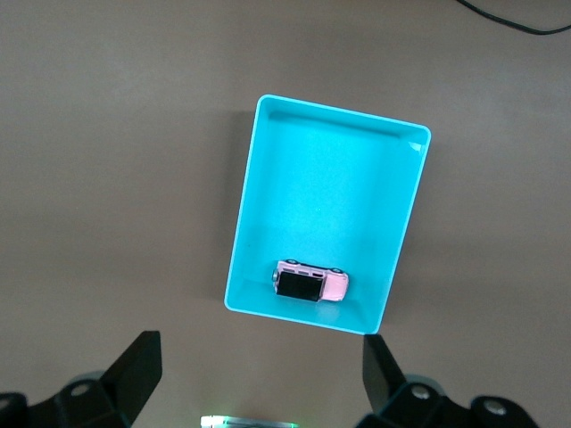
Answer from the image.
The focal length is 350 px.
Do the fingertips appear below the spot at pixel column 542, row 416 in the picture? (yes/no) no
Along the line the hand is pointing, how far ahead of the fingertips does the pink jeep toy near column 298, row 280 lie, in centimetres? 39.3 cm
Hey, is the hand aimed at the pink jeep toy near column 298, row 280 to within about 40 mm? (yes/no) no
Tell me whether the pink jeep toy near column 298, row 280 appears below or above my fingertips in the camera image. above
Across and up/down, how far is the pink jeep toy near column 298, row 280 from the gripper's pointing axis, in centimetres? right: 3.2 cm; down: 9.3 cm
